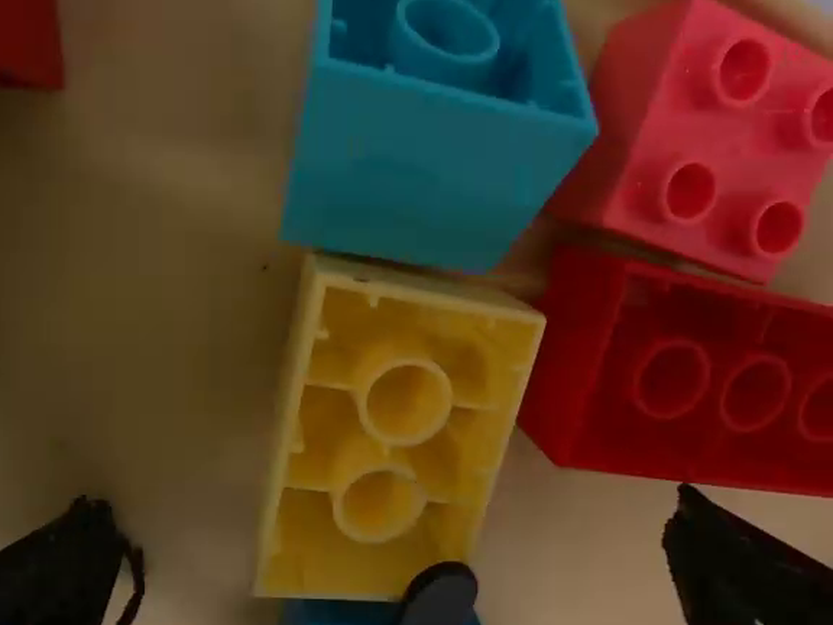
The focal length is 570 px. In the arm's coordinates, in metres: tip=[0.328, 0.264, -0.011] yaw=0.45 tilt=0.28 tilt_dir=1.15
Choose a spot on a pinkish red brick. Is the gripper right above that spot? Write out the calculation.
Pinkish red brick: at (732, 148)
Spot straight below the gripper: (385, 531)
Gap right in the image: about 0.050 m
Gap up in the image: about 0.062 m
Image right, in the arm's axes = (cos(yaw), sin(yaw)) = (cos(0.45), sin(0.45)) = (0.900, 0.435)
Image up, in the arm's axes = (-sin(yaw), cos(yaw)) = (-0.435, 0.900)
Move = gap right * image right + gap up * image up = 0.050 * (0.900, 0.435) + 0.062 * (-0.435, 0.900) = (0.018, 0.078) m
Goal = tip + move = (0.328, 0.264) + (0.018, 0.078) = (0.346, 0.342) m
Length of the move = sqrt(0.018^2 + 0.078^2) = 0.080 m
Lined up (within 0.02 m)? 0.080 >= 0.02, so no
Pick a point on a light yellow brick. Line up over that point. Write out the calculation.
Light yellow brick: at (394, 424)
Spot straight below the gripper: (385, 531)
Gap right in the image: about 0.000 m
Gap up in the image: about 0.022 m
Image right, in the arm's axes = (cos(yaw), sin(yaw)) = (cos(0.45), sin(0.45)) = (0.900, 0.435)
Image up, in the arm's axes = (-sin(yaw), cos(yaw)) = (-0.435, 0.900)
Move = gap right * image right + gap up * image up = 0.000 * (0.900, 0.435) + 0.022 * (-0.435, 0.900) = (-0.010, 0.020) m
Goal = tip + move = (0.328, 0.264) + (-0.010, 0.020) = (0.318, 0.284) m
Length of the move = sqrt((-0.010)^2 + 0.020^2) = 0.022 m
Lined up already (within 0.02 m)? 0.022 >= 0.02, so no
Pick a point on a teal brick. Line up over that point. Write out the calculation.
Teal brick: at (407, 193)
Spot straight below the gripper: (385, 531)
Gap right in the image: about 0.000 m
Gap up in the image: about 0.055 m
Image right, in the arm's axes = (cos(yaw), sin(yaw)) = (cos(0.45), sin(0.45)) = (0.900, 0.435)
Image up, in the arm's axes = (-sin(yaw), cos(yaw)) = (-0.435, 0.900)
Move = gap right * image right + gap up * image up = 0.000 * (0.900, 0.435) + 0.055 * (-0.435, 0.900) = (-0.024, 0.050) m
Goal = tip + move = (0.328, 0.264) + (-0.024, 0.050) = (0.304, 0.314) m
Length of the move = sqrt((-0.024)^2 + 0.050^2) = 0.055 m
Lined up already (within 0.02 m)? 0.055 >= 0.02, so no
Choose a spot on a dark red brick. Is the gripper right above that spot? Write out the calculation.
Dark red brick: at (689, 379)
Spot straight below the gripper: (385, 531)
Gap right in the image: about 0.049 m
Gap up in the image: about 0.025 m
Image right, in the arm's axes = (cos(yaw), sin(yaw)) = (cos(0.45), sin(0.45)) = (0.900, 0.435)
Image up, in the arm's axes = (-sin(yaw), cos(yaw)) = (-0.435, 0.900)
Move = gap right * image right + gap up * image up = 0.049 * (0.900, 0.435) + 0.025 * (-0.435, 0.900) = (0.033, 0.044) m
Goal = tip + move = (0.328, 0.264) + (0.033, 0.044) = (0.361, 0.308) m
Length of the move = sqrt(0.033^2 + 0.044^2) = 0.055 m
Lined up (within 0.02 m)? 0.055 >= 0.02, so no
